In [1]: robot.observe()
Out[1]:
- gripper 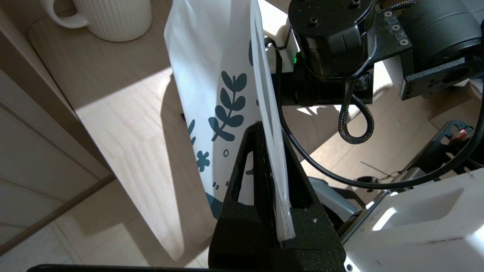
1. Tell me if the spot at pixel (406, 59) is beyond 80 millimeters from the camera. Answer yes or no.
yes
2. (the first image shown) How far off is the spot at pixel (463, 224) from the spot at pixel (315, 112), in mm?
205 millimeters
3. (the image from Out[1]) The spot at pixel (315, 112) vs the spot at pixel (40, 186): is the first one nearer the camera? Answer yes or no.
yes
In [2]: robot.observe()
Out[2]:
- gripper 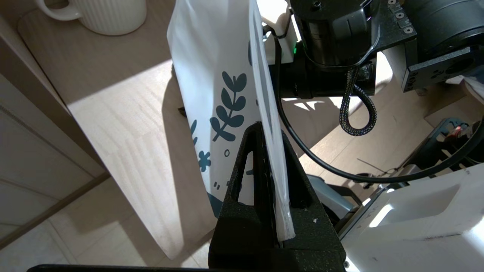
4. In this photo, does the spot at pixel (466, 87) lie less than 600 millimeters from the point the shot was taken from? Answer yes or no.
no
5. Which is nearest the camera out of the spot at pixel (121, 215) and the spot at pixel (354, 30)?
the spot at pixel (354, 30)
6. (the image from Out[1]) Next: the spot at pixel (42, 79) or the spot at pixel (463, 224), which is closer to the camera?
the spot at pixel (42, 79)
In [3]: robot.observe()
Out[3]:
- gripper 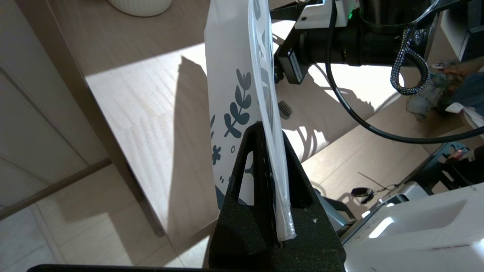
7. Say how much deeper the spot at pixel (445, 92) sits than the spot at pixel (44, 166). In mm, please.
820 millimeters
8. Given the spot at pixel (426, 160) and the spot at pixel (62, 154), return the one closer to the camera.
the spot at pixel (426, 160)
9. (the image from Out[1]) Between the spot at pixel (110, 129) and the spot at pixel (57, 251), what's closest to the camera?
the spot at pixel (110, 129)
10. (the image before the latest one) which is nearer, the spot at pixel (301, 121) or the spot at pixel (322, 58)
the spot at pixel (322, 58)
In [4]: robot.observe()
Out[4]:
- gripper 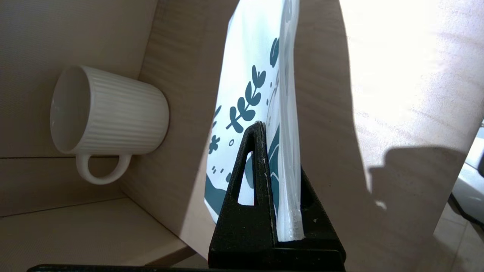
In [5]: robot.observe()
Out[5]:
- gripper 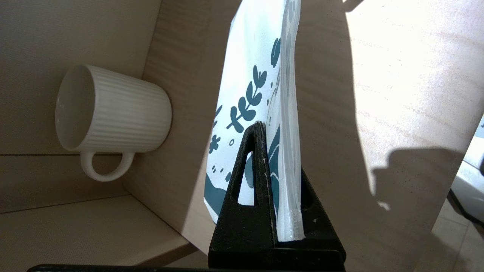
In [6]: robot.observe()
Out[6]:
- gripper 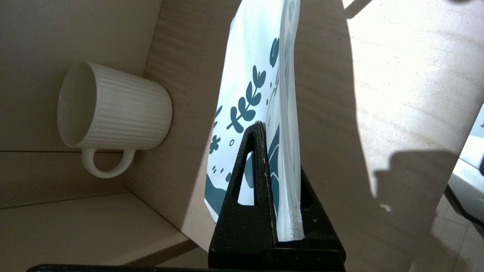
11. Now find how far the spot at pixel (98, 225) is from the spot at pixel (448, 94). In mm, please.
331 millimeters
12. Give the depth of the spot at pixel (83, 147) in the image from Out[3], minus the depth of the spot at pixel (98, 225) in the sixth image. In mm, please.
542 millimeters
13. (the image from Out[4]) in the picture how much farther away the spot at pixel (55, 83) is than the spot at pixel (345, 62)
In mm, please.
78 millimeters
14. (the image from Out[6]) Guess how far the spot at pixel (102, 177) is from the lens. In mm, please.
289 millimeters
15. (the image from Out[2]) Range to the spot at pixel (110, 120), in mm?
290 millimeters
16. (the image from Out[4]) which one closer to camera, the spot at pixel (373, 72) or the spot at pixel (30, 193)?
the spot at pixel (373, 72)
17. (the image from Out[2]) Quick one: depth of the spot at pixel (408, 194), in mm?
407 millimeters
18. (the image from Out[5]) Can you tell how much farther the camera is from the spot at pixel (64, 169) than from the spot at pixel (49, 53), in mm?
42 millimeters
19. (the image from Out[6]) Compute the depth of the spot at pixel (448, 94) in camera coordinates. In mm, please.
165 millimeters
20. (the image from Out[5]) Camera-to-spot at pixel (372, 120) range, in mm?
184 millimeters
